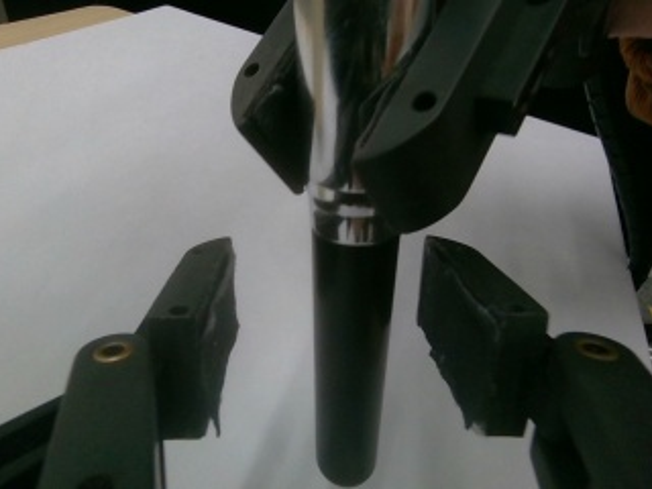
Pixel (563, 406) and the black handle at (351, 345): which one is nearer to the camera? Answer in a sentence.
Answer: Pixel (563, 406) sits closer.
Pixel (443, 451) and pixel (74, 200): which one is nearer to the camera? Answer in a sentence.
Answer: Pixel (443, 451) sits closer.
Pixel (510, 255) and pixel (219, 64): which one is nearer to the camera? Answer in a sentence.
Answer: Pixel (510, 255) sits closer.
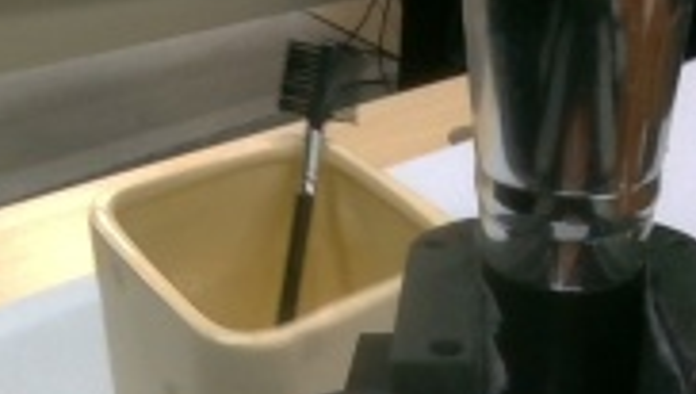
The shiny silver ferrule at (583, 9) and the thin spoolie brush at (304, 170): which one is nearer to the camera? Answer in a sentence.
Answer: The shiny silver ferrule sits closer.
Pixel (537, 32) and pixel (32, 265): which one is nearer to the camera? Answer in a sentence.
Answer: Pixel (537, 32) sits closer.
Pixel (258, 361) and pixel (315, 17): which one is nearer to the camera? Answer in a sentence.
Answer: Pixel (258, 361) sits closer.
